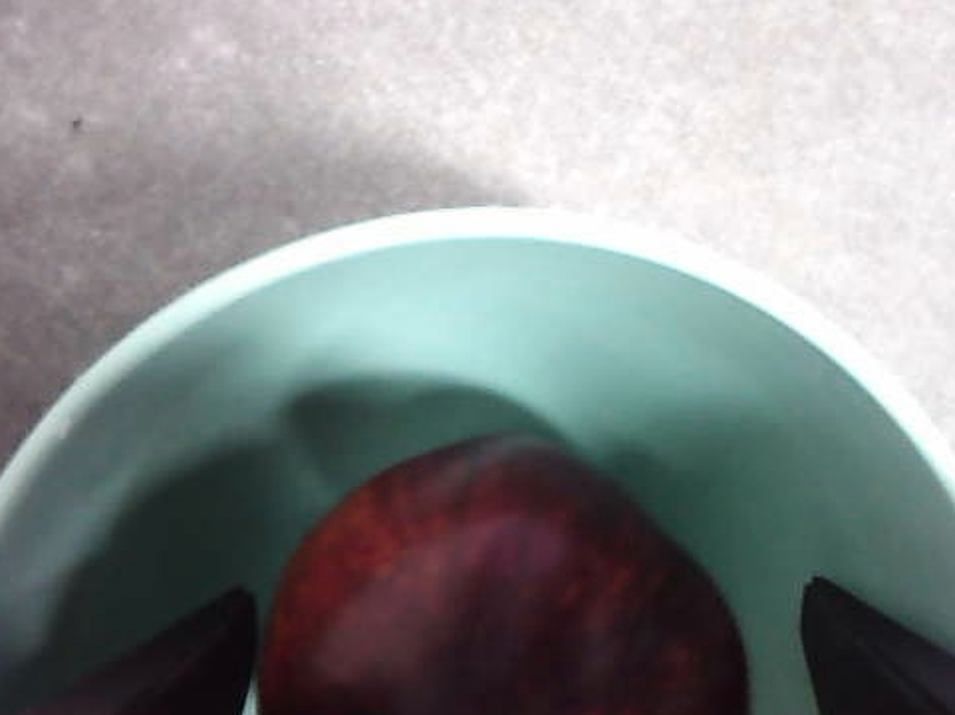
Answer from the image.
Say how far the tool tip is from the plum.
Something like 2.8 cm.

